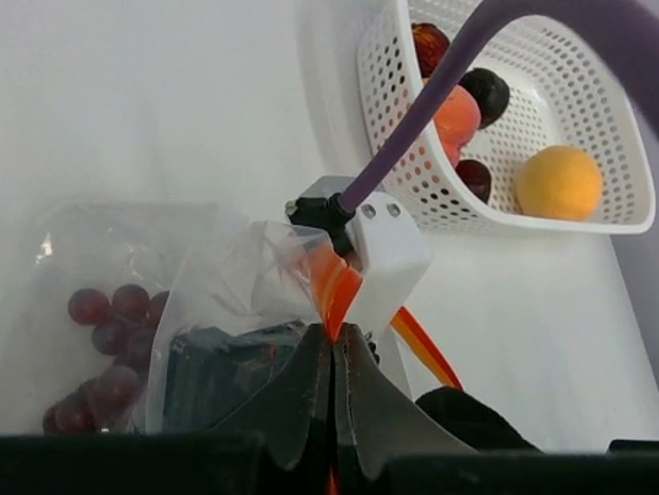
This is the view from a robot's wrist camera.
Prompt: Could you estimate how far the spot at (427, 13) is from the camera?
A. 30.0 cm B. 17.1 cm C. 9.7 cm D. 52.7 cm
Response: D

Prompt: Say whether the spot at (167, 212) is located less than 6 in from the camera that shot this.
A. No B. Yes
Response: A

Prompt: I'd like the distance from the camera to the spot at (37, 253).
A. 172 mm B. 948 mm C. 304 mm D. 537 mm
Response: C

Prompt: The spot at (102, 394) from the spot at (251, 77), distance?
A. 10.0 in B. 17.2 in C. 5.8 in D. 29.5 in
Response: A

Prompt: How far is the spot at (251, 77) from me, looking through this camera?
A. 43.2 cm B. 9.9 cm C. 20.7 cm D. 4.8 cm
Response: A

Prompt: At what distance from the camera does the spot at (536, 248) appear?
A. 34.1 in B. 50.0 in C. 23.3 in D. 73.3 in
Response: C

